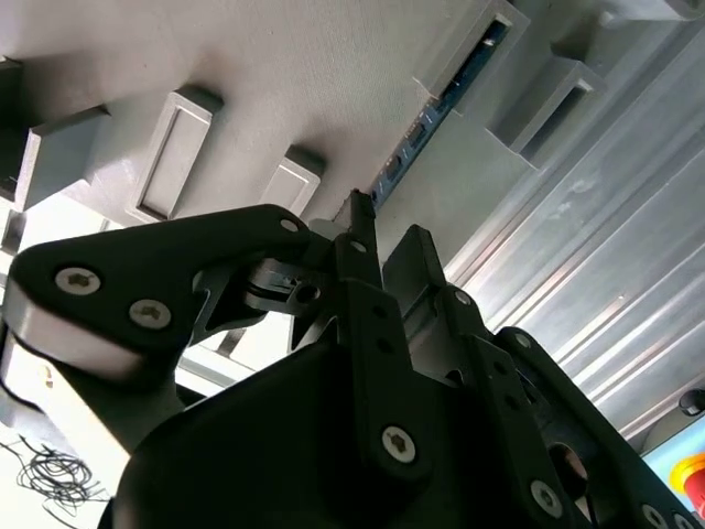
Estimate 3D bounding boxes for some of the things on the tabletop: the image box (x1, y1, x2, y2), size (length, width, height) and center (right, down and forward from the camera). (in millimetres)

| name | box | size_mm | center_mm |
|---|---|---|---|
| gray rectangular block | [492, 56, 605, 162] | [34, 15, 26] | [69, -59, 161] |
| gray rectangular block | [11, 108, 109, 212] | [34, 10, 37] | [-110, -42, 164] |

